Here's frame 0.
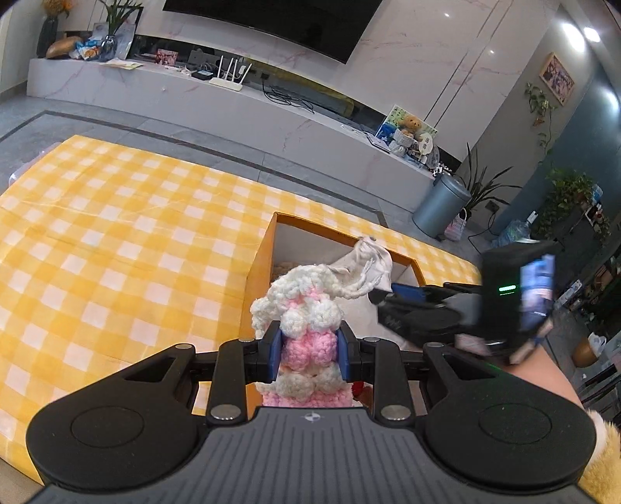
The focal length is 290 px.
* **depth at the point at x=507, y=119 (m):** 1.74
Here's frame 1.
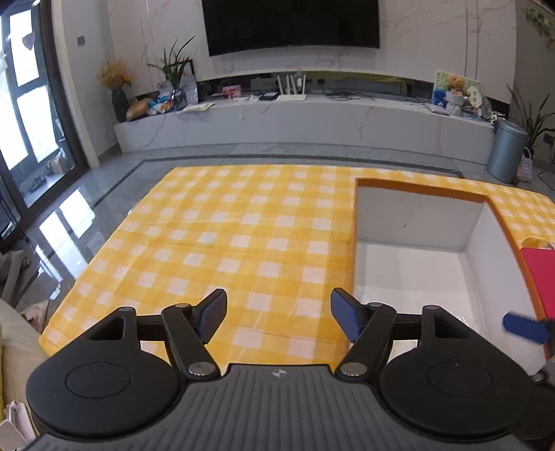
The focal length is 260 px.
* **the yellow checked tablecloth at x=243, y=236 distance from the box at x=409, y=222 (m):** 0.28
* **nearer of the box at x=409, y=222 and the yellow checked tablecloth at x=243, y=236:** box
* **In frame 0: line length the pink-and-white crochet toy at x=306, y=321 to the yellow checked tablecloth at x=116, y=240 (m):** 0.34
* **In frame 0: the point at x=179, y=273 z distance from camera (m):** 0.35
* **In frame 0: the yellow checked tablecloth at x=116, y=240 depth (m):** 0.34
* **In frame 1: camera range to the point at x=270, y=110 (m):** 1.64
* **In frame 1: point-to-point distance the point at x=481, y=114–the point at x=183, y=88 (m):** 2.37
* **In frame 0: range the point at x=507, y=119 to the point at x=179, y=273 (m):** 2.51
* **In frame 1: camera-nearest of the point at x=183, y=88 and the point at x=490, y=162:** point at x=490, y=162
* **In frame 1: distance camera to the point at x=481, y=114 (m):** 1.32
